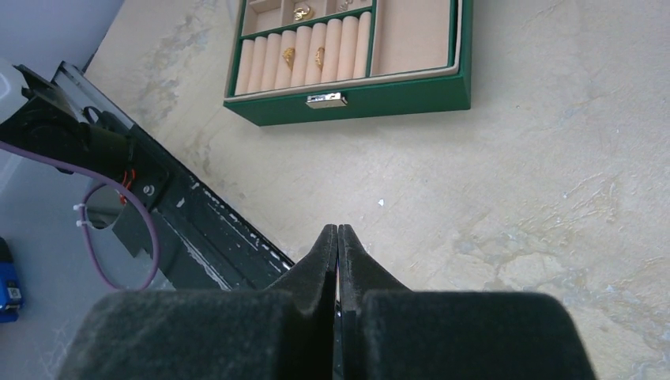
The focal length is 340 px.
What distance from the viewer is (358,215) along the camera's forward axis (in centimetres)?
32.2

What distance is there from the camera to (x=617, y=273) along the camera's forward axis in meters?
0.234

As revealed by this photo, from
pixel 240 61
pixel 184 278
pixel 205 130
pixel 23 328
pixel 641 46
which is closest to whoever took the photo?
pixel 641 46

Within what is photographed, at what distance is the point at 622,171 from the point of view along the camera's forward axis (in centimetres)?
24.3

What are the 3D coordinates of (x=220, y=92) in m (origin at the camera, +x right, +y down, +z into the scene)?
(-0.152, -0.130, 0.431)

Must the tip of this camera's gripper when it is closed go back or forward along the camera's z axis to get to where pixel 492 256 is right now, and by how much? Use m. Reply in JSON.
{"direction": "forward", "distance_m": 0.119}

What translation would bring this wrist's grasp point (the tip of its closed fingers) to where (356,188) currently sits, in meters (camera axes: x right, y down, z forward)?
(0.016, -0.022, 0.178)

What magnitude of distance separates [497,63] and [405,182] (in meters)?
0.129

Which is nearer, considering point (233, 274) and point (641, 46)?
point (641, 46)

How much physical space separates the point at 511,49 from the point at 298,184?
23.1cm

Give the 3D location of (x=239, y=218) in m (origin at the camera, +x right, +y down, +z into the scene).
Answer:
(-0.113, 0.026, 0.378)

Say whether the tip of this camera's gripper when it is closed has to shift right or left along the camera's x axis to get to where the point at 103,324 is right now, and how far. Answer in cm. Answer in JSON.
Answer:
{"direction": "left", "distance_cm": 2.1}

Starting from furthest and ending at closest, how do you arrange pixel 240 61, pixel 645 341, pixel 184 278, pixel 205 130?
1. pixel 205 130
2. pixel 184 278
3. pixel 240 61
4. pixel 645 341

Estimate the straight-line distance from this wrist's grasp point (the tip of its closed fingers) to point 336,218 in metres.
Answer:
0.181

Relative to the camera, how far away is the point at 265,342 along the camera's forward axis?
3.1 centimetres

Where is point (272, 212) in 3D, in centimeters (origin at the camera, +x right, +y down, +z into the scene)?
(-7.3, 1.8, 36.4)

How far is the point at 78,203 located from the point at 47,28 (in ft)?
1.002

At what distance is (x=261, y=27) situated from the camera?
1.188ft

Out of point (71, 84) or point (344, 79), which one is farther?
point (71, 84)

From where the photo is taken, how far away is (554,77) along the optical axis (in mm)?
274

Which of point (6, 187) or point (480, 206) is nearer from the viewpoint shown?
point (480, 206)

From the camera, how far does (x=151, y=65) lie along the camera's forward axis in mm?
503

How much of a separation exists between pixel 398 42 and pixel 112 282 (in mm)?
444

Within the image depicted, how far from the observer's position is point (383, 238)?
0.308 meters

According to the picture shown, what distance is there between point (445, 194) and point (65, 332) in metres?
0.523

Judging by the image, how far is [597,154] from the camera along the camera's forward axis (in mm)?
252

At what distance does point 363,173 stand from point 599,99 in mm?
195
